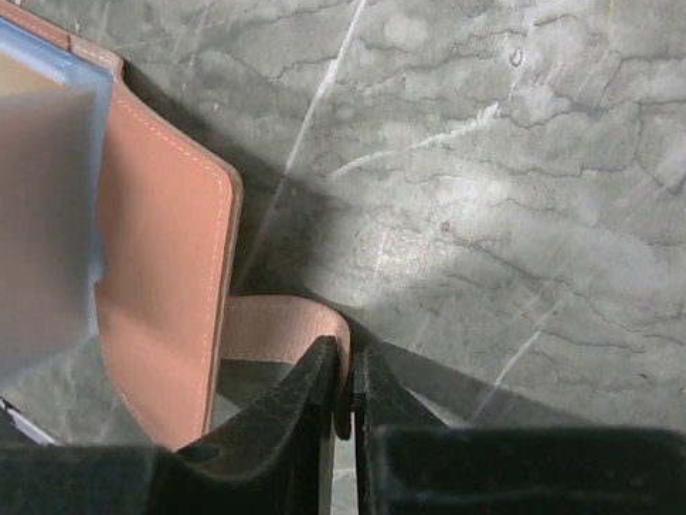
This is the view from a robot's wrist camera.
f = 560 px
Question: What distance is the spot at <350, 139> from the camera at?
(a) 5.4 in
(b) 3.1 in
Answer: (a) 5.4 in

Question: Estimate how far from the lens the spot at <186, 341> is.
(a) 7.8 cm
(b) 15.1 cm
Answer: (b) 15.1 cm

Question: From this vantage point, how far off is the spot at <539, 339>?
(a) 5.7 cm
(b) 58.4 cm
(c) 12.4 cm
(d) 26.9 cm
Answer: (c) 12.4 cm

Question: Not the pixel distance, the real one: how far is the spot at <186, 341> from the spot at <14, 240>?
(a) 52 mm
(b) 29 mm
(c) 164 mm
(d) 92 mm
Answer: (a) 52 mm

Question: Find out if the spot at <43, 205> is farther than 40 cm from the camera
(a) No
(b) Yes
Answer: (a) No

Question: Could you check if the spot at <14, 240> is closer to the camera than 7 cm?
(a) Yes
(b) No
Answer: (b) No

